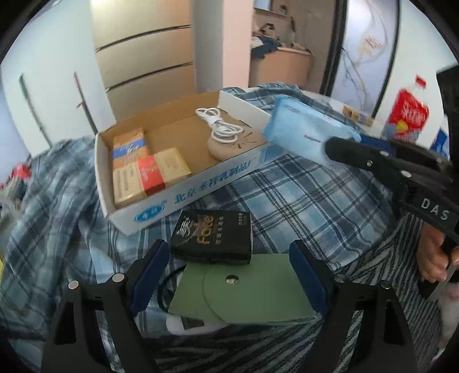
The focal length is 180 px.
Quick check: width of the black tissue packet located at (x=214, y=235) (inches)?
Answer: 2.5
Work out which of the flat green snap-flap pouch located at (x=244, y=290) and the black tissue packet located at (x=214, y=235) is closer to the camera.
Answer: flat green snap-flap pouch
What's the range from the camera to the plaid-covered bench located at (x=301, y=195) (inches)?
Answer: 7.8
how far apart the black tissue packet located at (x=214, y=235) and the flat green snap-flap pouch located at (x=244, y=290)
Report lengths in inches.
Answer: 1.9
